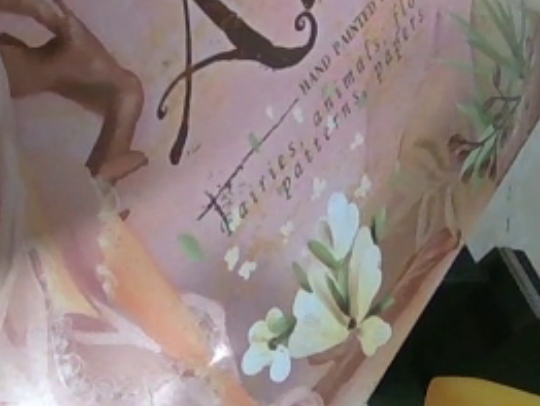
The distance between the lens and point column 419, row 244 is 0.164 meters.
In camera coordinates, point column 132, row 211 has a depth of 0.112 meters.
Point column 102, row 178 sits 0.107 meters from the camera.
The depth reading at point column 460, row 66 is 0.166 meters.
